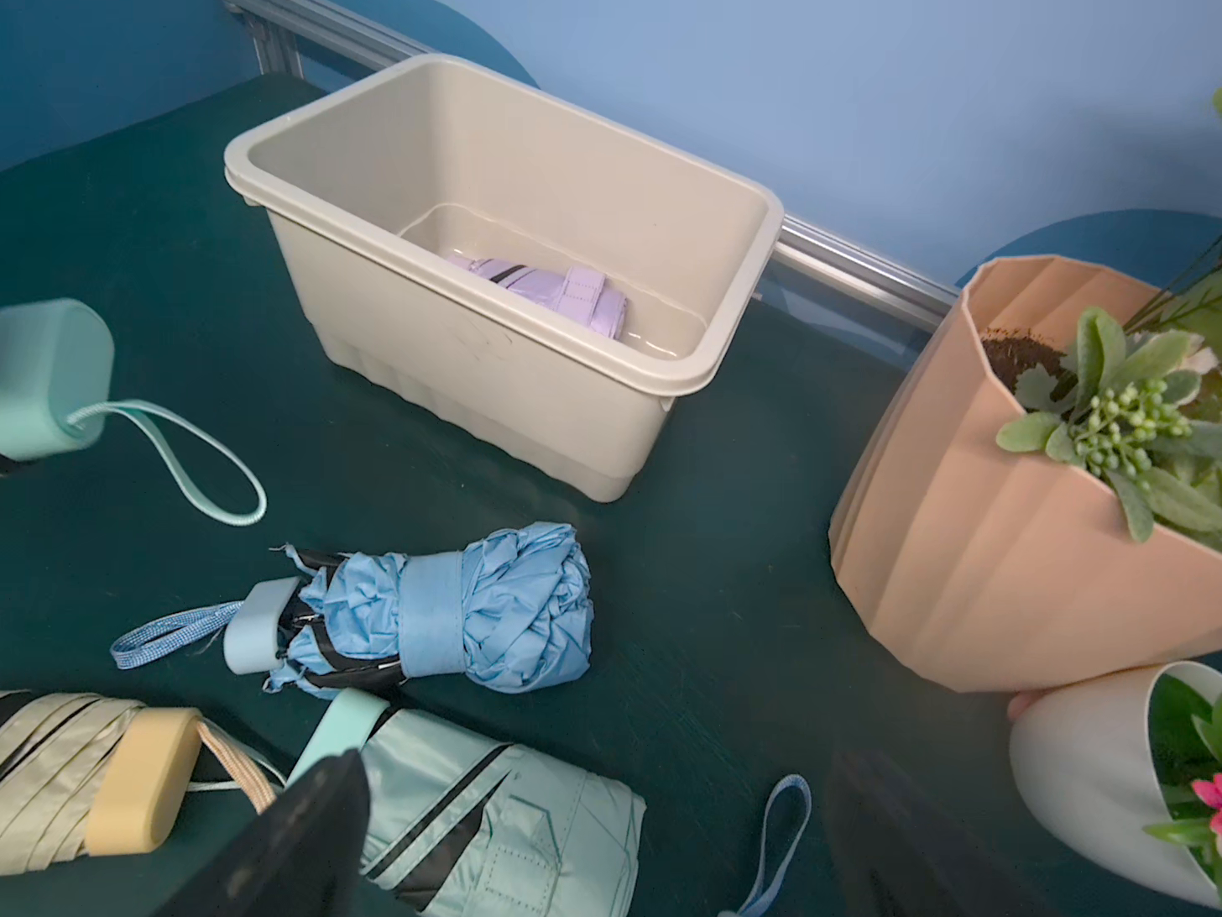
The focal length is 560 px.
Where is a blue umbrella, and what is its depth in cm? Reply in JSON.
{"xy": [485, 610], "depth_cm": 28.1}
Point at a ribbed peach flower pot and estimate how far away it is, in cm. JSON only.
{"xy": [994, 571], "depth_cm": 27.5}
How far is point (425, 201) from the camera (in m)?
0.46
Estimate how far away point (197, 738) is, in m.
0.27
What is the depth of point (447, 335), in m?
0.33
